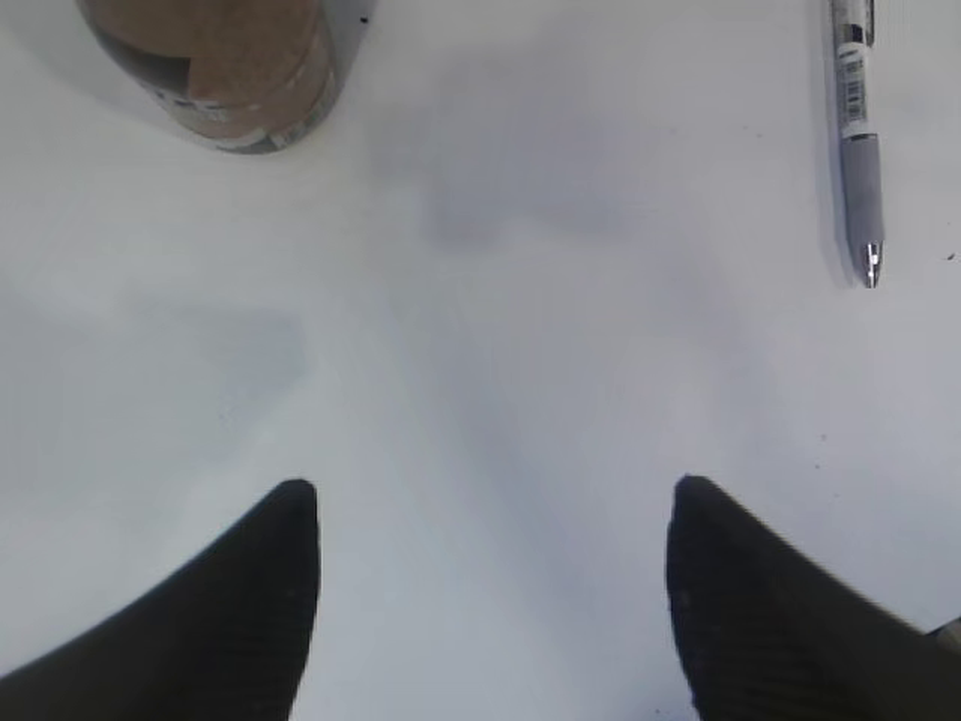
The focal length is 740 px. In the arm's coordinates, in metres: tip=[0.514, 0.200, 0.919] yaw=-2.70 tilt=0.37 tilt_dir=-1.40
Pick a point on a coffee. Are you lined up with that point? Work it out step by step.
Coffee: at (225, 69)
Spot straight below the gripper: (446, 421)
Offset right in the picture ≈ -0.058 m
Offset up in the picture ≈ 0.096 m
Picture right, in the arm's axes = (cos(yaw), sin(yaw)) = (cos(-2.70), sin(-2.70)) = (-0.904, -0.427)
Picture up, in the arm's axes = (-sin(yaw), cos(yaw)) = (0.427, -0.904)
Move = offset right × picture right + offset up × picture up = -0.058 × (-0.904, -0.427) + 0.096 × (0.427, -0.904) = (0.093, -0.062) m
Goal = tip + move = (0.514, 0.200) + (0.093, -0.062) = (0.607, 0.138) m
Length of the move = √(0.093² + (-0.062)²) = 0.112 m
Lined up (within 0.02 m)? 0.112 ≥ 0.02, so no
